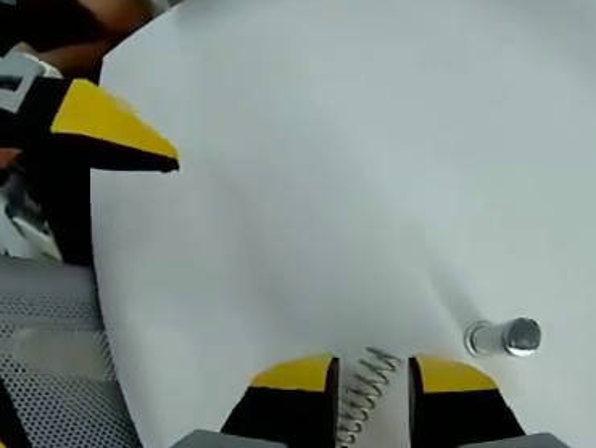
What's the distance to the worktop located at <477, 71> from the camera position in millimeters? No need to be exact. It's about 174 millimetres away.
Is the bare pin located at <509, 339> further back in the scene than the spring located at <361, 402>? Return a boolean. False
distance from the spring located at <361, 402> to the bare pin located at <509, 339> in millimeters? No need to be exact. They're about 81 millimetres apart.
Q: distance between the worktop located at <477, 71> and the spot at <184, 7> in millimeters? No need to be exact. Around 325 millimetres, point to point.
Could you estimate how far the spot at <292, 213> is from the camera in millimeters? No need to be exact. The camera is 177 millimetres from the spot at <292, 213>.
Which one is closer up, the spot at <124, 0> or the spot at <459, 352>? The spot at <459, 352> is nearer the lens.
If you stretched a string from the spot at <292, 213> straight to the spot at <261, 360>, how long would it be in millimeters? No need to be exact. ~75 millimetres
